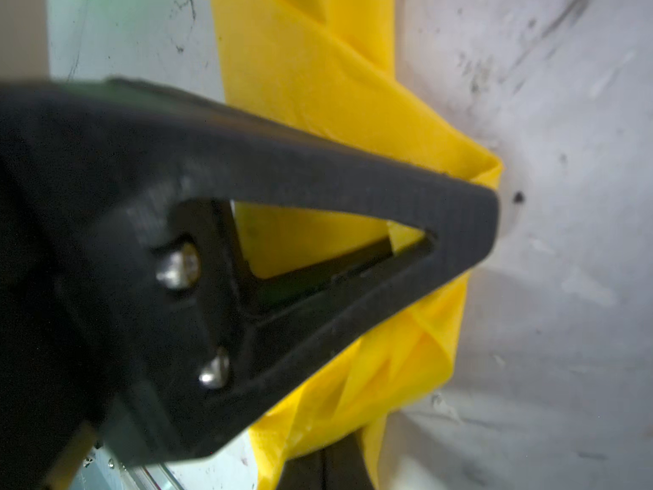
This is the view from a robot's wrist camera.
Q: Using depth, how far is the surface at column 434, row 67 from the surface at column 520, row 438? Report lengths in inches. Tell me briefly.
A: Somewhere around 3.5in.
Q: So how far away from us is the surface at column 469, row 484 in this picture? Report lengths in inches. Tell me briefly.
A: 3.3in or so.
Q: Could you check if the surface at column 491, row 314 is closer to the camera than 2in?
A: no
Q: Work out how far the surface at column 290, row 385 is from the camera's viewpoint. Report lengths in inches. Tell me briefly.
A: Estimated at 2.4in.
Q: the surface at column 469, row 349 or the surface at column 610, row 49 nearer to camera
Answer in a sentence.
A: It looks like the surface at column 610, row 49 is nearer.
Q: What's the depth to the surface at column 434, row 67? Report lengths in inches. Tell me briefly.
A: Close to 2.8in.
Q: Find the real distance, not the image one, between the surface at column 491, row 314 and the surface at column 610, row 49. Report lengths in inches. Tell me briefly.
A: Just about 2.2in.
